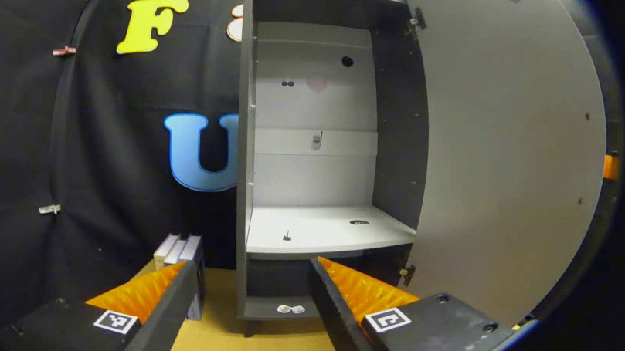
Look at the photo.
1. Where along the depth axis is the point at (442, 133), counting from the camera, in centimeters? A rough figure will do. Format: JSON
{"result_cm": 40}
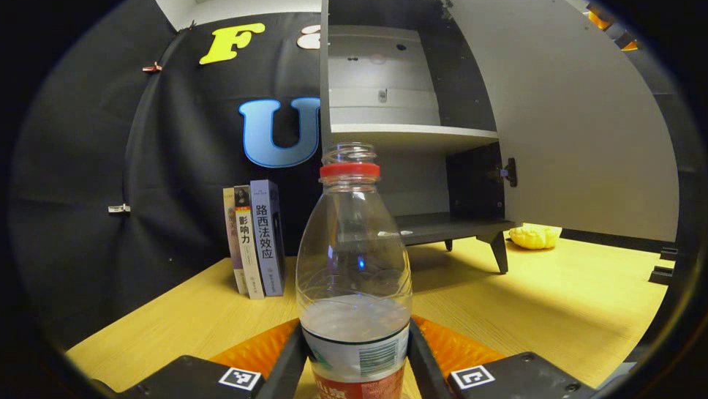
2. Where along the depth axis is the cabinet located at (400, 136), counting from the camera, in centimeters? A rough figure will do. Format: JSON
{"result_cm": 38}
